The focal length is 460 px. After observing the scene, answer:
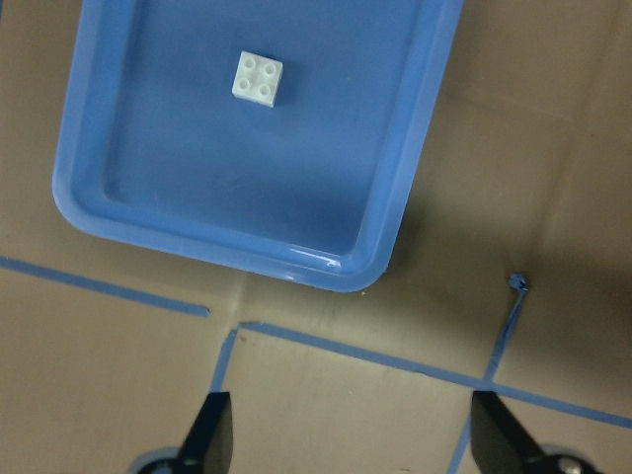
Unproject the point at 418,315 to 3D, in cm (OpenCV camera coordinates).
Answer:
(9.3, 7.5, 43.3)

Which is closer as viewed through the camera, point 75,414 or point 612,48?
point 612,48

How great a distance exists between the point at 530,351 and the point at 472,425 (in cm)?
34.0

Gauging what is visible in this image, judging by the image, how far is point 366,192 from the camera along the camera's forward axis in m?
0.409

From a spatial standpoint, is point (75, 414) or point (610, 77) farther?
point (75, 414)

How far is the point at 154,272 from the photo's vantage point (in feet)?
1.356

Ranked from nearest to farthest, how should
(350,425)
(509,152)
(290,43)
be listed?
(290,43) → (509,152) → (350,425)

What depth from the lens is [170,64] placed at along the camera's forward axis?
1.257 ft

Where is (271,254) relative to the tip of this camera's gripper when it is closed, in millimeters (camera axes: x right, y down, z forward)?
(-55, -43, 244)

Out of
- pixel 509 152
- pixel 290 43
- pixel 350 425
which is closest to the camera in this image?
pixel 290 43

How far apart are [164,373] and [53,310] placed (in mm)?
115

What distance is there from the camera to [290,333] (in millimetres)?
430

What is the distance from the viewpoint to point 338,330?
1.417 ft

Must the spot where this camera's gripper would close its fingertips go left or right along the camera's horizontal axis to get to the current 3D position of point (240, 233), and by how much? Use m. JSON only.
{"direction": "left", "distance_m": 0.083}

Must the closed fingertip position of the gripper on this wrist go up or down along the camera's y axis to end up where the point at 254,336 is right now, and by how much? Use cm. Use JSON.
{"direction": "down", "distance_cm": 3.5}

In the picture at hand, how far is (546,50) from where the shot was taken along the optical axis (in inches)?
15.66

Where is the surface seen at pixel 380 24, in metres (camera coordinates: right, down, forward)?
(0.051, -0.179, 0.386)

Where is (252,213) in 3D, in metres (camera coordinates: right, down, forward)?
(-0.060, -0.020, 0.404)

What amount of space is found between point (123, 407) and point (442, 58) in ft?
1.389

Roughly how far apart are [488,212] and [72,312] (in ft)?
1.285

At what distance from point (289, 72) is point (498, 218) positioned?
0.751ft

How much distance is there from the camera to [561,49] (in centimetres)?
39.8

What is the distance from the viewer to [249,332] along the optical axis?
1.403 feet

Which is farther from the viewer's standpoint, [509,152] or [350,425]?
[350,425]

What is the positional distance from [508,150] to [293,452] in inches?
13.90

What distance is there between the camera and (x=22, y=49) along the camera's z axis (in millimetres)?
378

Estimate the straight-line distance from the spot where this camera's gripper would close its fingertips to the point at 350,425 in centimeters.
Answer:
31.6
